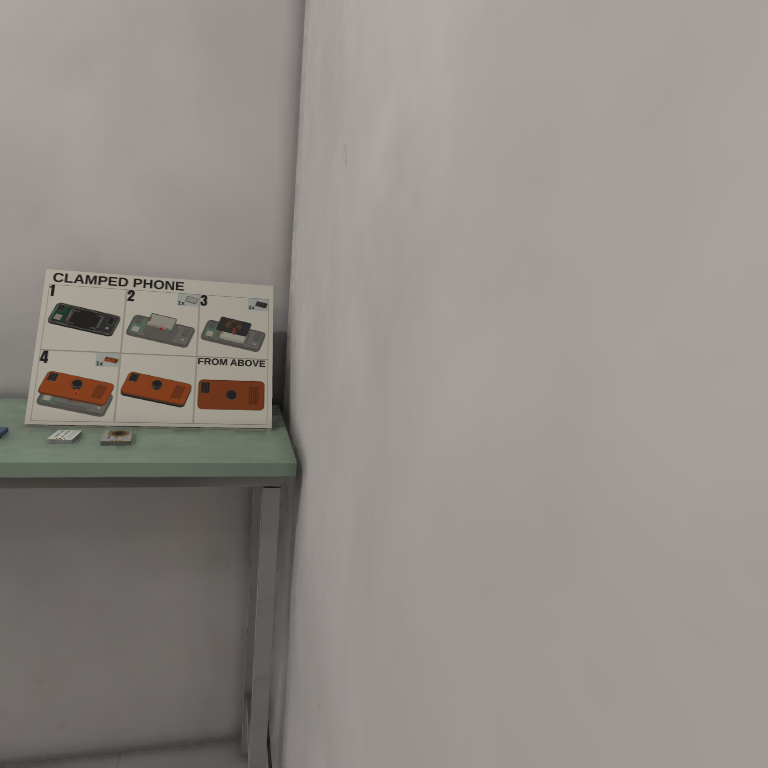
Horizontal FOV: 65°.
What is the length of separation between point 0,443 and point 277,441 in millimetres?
433

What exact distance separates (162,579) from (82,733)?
418 mm

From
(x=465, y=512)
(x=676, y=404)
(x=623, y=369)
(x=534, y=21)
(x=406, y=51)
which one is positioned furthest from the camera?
(x=406, y=51)

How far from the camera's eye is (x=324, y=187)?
2.832ft

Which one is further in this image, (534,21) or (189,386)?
(189,386)

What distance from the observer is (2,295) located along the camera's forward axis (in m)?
1.18

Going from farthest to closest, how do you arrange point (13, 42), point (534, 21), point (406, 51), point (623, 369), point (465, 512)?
point (13, 42)
point (406, 51)
point (465, 512)
point (534, 21)
point (623, 369)

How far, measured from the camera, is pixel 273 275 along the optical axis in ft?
4.26

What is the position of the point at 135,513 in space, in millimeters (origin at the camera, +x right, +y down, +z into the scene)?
(-548, 286, 1332)

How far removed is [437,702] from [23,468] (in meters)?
0.77

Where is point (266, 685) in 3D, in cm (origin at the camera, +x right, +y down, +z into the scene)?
(-21.4, 54.9, 109.9)

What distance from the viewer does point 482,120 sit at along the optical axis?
0.32 metres

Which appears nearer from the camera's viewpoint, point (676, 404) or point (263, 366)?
point (676, 404)

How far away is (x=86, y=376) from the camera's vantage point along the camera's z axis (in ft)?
3.57

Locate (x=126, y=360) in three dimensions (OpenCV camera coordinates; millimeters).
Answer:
(-476, -43, 1116)

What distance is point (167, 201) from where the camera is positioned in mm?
1220

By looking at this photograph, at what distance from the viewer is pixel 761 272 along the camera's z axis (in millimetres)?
147

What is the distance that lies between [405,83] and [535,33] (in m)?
0.22

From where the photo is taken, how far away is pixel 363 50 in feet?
2.06

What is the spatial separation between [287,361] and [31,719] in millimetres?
1005

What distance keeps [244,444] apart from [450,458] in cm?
76.0

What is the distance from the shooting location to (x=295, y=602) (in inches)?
40.24

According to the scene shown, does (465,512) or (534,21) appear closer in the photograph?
(534,21)
